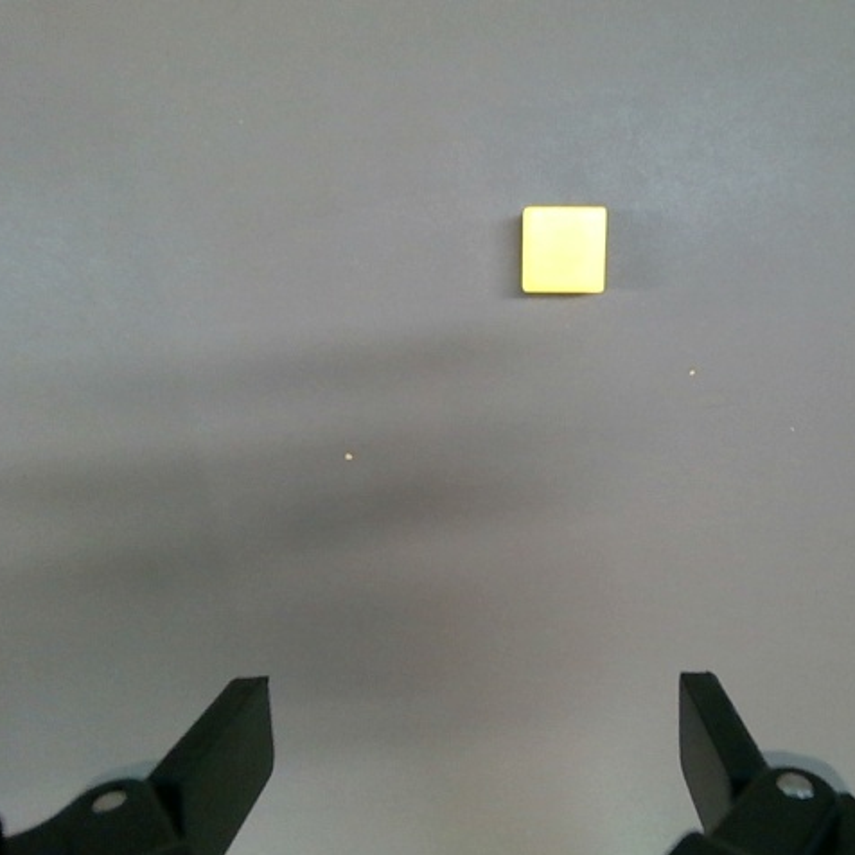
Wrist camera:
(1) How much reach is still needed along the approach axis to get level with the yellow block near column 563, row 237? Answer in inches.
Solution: 10.3 in
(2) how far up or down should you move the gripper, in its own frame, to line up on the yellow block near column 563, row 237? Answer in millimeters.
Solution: up 145 mm
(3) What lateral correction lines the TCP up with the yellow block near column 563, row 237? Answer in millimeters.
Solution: right 37 mm
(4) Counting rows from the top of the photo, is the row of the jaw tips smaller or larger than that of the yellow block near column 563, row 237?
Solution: larger
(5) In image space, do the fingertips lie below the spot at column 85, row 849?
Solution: no
